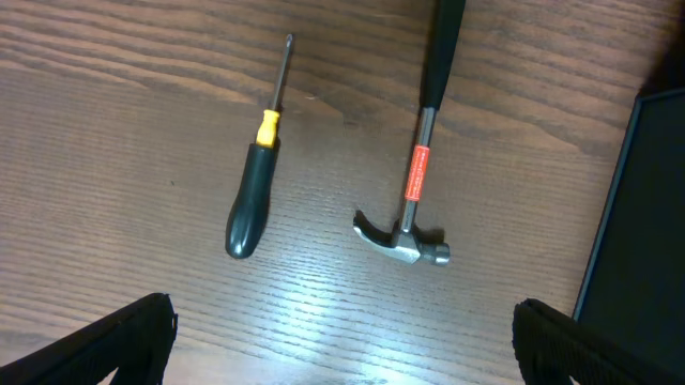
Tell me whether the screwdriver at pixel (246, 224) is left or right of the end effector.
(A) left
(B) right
A
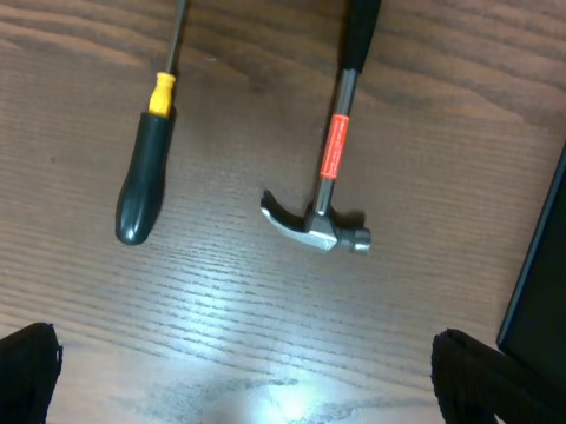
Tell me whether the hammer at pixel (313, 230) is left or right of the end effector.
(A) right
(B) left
A
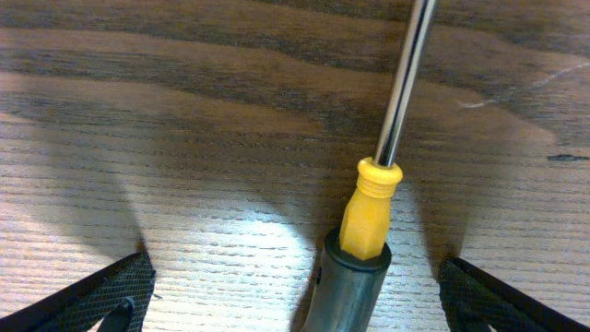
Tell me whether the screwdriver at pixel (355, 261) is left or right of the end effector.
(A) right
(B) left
A
